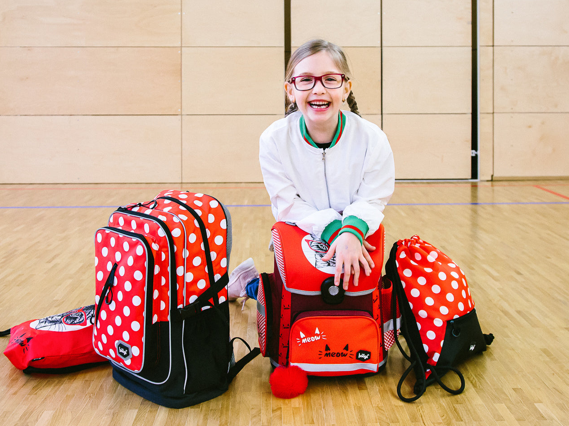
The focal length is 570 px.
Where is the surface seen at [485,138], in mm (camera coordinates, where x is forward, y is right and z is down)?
(5784, 2014, -748)

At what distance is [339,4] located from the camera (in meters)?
5.64

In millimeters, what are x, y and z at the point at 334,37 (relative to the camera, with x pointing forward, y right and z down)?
(5679, 494, -1742)

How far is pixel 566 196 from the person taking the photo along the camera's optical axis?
468 centimetres

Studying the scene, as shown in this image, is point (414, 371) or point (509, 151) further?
point (509, 151)

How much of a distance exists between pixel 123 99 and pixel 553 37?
4281 millimetres

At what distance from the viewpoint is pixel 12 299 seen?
2152 millimetres

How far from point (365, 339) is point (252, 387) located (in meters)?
0.32

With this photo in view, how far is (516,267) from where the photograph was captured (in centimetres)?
260

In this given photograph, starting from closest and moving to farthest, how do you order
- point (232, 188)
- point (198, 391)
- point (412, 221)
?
point (198, 391) < point (412, 221) < point (232, 188)

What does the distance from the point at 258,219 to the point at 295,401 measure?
2.38 metres

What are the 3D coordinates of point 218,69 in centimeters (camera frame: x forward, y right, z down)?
(565, -65, -142)

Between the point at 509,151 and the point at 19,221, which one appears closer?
the point at 19,221

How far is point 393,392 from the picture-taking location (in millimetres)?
1476

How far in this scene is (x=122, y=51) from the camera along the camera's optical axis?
219 inches

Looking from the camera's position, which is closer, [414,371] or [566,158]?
[414,371]

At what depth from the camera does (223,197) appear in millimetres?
4762

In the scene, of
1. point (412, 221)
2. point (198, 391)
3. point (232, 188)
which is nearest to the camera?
point (198, 391)

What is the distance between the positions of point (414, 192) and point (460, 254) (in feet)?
7.36

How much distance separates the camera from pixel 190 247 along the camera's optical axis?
1.39m

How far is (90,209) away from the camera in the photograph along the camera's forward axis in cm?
419

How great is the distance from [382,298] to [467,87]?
464 centimetres

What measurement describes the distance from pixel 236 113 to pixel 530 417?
4.73 m
